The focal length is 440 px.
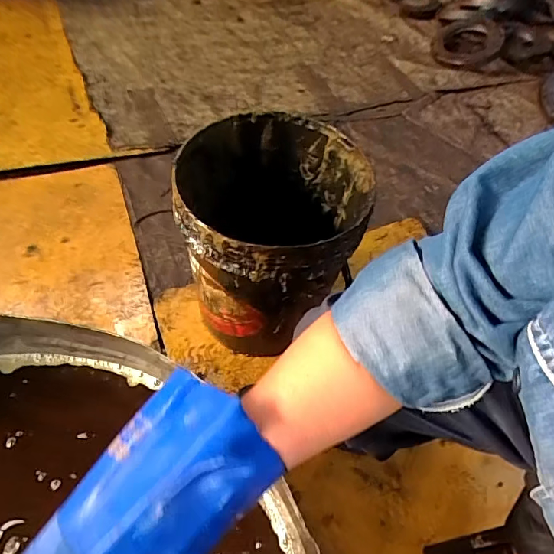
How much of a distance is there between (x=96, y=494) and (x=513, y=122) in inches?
60.84

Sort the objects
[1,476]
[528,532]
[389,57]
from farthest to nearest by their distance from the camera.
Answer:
[389,57]
[528,532]
[1,476]

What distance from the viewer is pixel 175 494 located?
24.4 centimetres

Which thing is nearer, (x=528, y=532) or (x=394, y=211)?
(x=528, y=532)

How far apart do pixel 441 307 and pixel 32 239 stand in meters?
0.914

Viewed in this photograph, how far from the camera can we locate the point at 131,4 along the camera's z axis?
140.6 centimetres

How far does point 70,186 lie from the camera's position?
100.8 centimetres

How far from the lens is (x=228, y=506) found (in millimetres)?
257

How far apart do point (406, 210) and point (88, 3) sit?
127.6cm

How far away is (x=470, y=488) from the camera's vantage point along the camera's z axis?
2.380ft

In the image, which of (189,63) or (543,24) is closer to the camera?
(189,63)

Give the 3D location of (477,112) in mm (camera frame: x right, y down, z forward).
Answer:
(580, -476, 1265)

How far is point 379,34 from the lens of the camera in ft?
4.450

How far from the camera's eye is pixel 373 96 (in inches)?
47.34

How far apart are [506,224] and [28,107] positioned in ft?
4.240

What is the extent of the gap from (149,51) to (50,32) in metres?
0.405

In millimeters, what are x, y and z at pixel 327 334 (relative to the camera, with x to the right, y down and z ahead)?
(36, 41, 314)

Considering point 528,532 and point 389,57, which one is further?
point 389,57

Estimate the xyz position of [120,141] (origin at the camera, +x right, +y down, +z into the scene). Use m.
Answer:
(-0.381, -0.329, 1.066)

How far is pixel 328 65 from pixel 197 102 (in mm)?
387

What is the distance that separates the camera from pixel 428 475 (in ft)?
2.379

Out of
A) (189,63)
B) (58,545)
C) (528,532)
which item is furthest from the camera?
(189,63)

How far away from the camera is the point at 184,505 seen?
245mm
